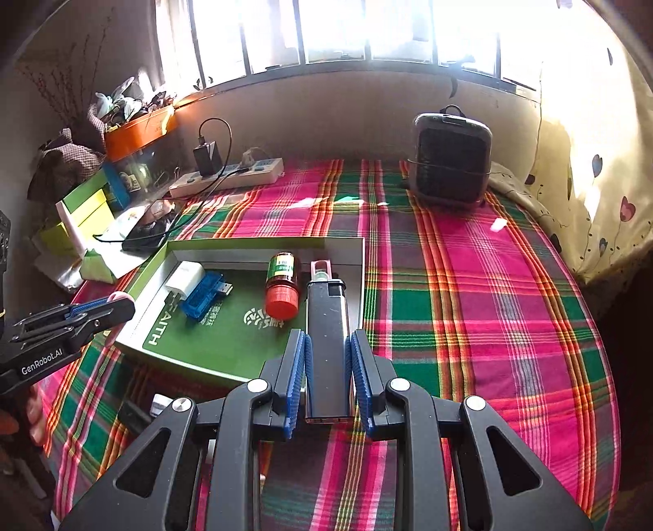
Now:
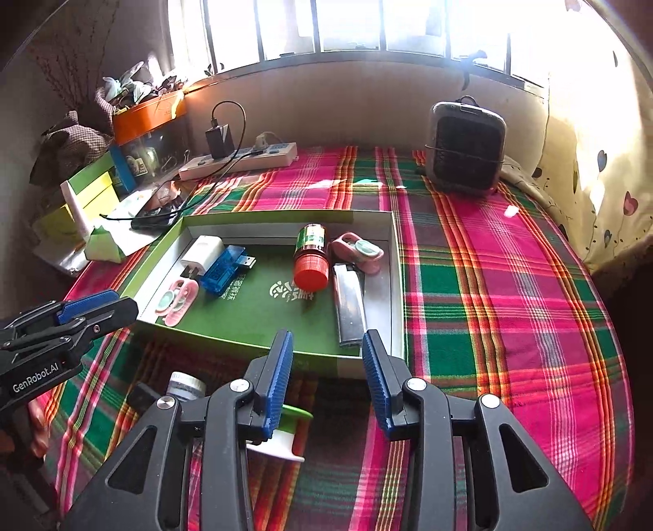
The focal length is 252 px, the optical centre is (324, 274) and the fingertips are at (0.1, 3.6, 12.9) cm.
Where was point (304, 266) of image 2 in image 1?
[274, 296]
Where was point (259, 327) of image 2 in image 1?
[233, 354]
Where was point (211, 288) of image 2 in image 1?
[191, 314]
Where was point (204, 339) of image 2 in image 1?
[183, 365]
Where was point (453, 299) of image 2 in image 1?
[424, 326]
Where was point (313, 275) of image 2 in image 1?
[282, 305]
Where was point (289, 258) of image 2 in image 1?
[263, 286]
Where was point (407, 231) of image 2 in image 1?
[384, 253]
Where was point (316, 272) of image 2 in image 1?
[285, 303]
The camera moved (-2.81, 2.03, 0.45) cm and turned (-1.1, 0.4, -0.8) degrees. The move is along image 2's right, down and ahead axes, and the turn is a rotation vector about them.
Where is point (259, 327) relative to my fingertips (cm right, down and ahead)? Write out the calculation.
In image 1: (233, 354)
Lens distortion: too large to triangulate
Depth ≈ 19.0 cm
Right of the camera ≈ -5.1 cm
Down from the camera ≈ 4.2 cm
Offset = (right, down, depth) − fingertips = (-5.1, 4.2, 19.0) − (0.1, 3.6, 12.9) = (-5.2, 0.6, 6.1) cm
Between the fingers? no
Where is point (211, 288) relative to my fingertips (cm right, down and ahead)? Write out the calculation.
In image 1: (191, 314)
Lens distortion: too large to triangulate
Depth ≈ 21.3 cm
Right of the camera ≈ -10.4 cm
Down from the camera ≈ 1.4 cm
Offset = (right, down, depth) − fingertips = (-10.4, 1.4, 21.3) − (0.1, 3.6, 12.9) = (-10.5, -2.2, 8.4) cm
Between the fingers? no
